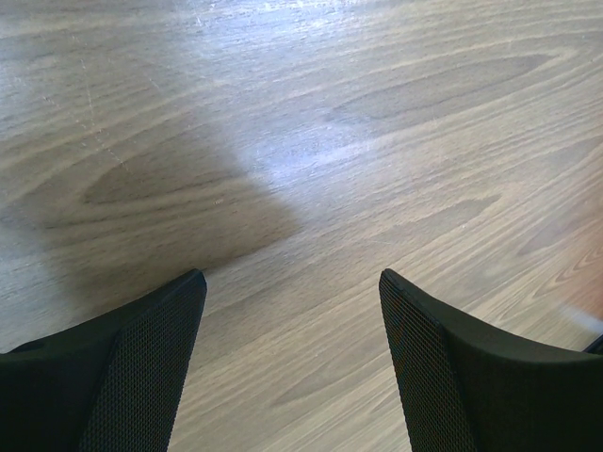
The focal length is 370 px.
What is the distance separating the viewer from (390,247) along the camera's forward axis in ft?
0.678

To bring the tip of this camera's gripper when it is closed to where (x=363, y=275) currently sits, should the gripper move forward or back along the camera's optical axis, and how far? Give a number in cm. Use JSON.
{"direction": "forward", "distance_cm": 5.5}

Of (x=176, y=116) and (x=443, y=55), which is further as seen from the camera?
(x=443, y=55)

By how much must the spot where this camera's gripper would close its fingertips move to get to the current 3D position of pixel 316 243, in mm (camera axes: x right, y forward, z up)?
(12, 29, 13)

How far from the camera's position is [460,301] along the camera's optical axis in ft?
0.890

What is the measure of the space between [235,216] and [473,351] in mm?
105

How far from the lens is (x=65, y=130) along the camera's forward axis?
11.0 centimetres

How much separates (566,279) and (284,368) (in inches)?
12.50

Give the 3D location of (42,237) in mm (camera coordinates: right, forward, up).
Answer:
(-84, 118, -2)

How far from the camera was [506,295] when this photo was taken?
1.007 ft

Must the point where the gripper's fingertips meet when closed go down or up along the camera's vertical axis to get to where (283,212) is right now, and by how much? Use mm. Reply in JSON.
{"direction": "up", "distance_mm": 27}

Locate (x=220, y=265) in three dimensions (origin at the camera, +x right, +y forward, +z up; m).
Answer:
(-0.035, 0.156, -0.015)

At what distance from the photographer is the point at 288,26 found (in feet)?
0.432

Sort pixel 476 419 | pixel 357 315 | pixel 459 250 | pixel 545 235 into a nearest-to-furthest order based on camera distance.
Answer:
pixel 476 419 → pixel 357 315 → pixel 459 250 → pixel 545 235

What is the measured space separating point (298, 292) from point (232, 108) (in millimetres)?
94

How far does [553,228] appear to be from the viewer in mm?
303

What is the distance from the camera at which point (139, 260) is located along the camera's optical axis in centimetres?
13.7

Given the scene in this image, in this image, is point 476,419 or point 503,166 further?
point 503,166

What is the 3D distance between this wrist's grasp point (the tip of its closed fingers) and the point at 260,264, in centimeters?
2.2

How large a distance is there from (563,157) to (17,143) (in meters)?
0.318

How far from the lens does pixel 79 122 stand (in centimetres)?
11.1

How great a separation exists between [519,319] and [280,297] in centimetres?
27.3

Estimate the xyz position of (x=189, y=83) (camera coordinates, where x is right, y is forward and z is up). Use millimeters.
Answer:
(-38, 122, 49)

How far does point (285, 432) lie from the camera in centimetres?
22.4

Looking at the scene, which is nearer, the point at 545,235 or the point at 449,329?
the point at 449,329

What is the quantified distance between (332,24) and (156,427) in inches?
5.85

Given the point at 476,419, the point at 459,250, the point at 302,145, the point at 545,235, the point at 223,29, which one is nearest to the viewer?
the point at 476,419
